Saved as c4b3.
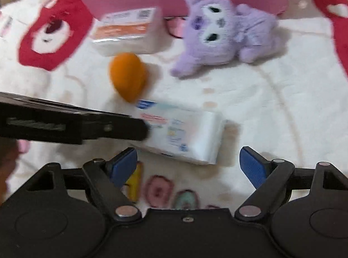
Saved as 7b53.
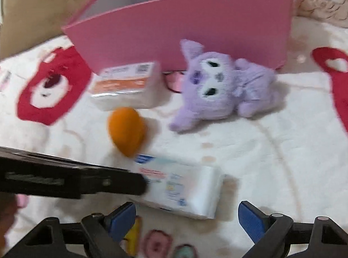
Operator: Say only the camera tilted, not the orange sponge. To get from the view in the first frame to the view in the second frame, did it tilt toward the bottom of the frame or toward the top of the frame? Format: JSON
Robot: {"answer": "toward the top of the frame"}
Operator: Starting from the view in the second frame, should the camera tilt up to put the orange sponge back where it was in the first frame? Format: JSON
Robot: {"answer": "no"}
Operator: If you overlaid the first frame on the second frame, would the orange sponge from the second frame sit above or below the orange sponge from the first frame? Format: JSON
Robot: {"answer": "below"}
